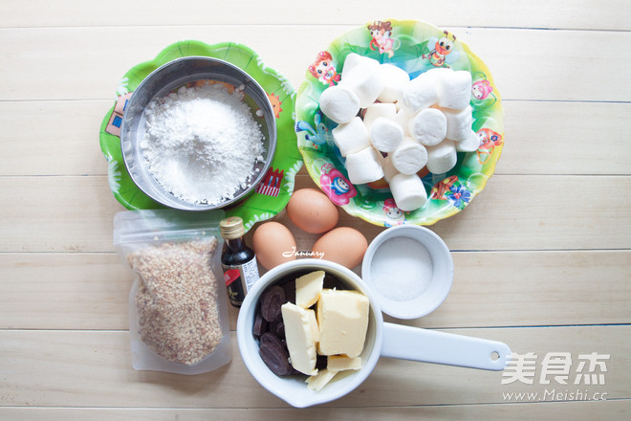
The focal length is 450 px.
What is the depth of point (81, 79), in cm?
47.4
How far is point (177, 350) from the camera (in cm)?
43.8
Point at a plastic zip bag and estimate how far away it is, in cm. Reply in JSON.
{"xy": [175, 290], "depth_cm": 42.9}
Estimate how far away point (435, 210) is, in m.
0.442
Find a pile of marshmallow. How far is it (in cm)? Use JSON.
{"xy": [400, 123], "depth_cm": 43.2}
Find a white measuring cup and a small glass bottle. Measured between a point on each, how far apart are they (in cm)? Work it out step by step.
White measuring cup: pixel (373, 343), depth ≈ 38.8 cm
Small glass bottle: pixel (237, 260), depth ≈ 43.2 cm
Difference in the image plane ≈ 14.0 cm
Depth difference = 43.2 − 38.8 = 4.4 cm
Distance = √(difference in the image plane² + depth difference²) = √(14.0² + 4.4²) = 14.7 cm
